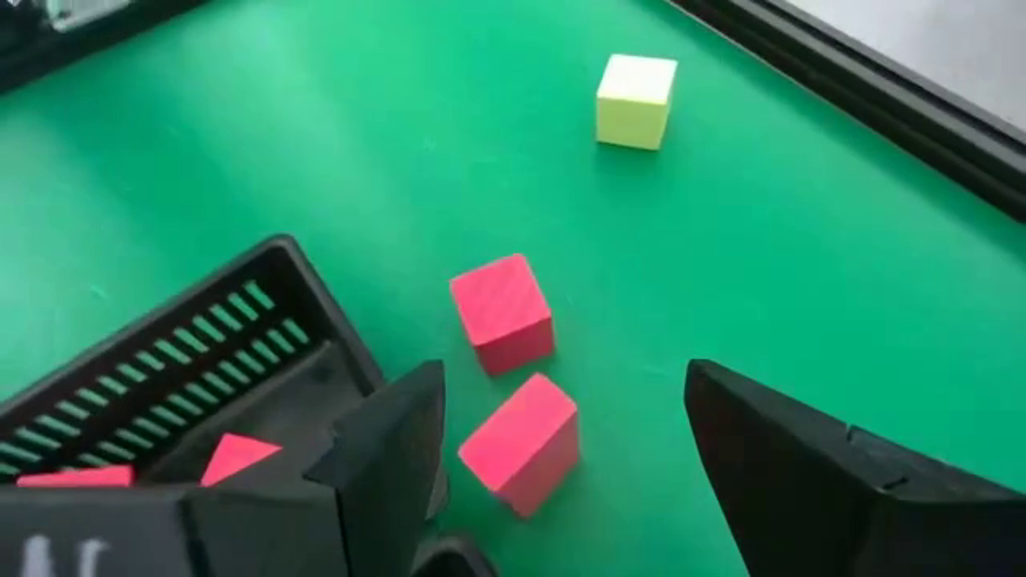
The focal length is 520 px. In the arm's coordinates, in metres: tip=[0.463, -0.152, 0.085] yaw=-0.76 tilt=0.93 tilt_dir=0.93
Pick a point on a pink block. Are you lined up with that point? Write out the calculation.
Pink block: at (521, 454)
Going straight down, the gripper lands at: (578, 427)
Offset right in the image ≈ -0.014 m
Offset up in the image ≈ -0.008 m
Image right, in the arm's axes = (cos(yaw), sin(yaw)) = (cos(-0.76), sin(-0.76)) = (0.725, -0.689)
Image up, in the arm's axes = (-sin(yaw), cos(yaw)) = (0.689, 0.725)
Move = offset right × image right + offset up × image up = -0.014 × (0.725, -0.689) + (-0.008) × (0.689, 0.725) = (-0.016, 0.004) m
Goal = tip + move = (0.463, -0.152) + (-0.016, 0.004) = (0.447, -0.148) m
Distance to move = √((-0.016)² + 0.004²) = 0.016 m
Lined up (within 0.02 m)? 0.016 < 0.02, so yes
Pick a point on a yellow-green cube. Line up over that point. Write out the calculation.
Yellow-green cube: at (635, 87)
Going straight down, the gripper lands at: (578, 427)
Offset right in the image ≈ 0.033 m
Offset up in the image ≈ 0.154 m
Image right, in the arm's axes = (cos(yaw), sin(yaw)) = (cos(-0.76), sin(-0.76)) = (0.725, -0.689)
Image up, in the arm's axes = (-sin(yaw), cos(yaw)) = (0.689, 0.725)
Move = offset right × image right + offset up × image up = 0.033 × (0.725, -0.689) + 0.154 × (0.689, 0.725) = (0.130, 0.089) m
Goal = tip + move = (0.463, -0.152) + (0.130, 0.089) = (0.593, -0.063) m
Distance to move = √(0.130² + 0.089²) = 0.158 m
Lined up before the move (within 0.02 m)? 0.158 ≥ 0.02, so no
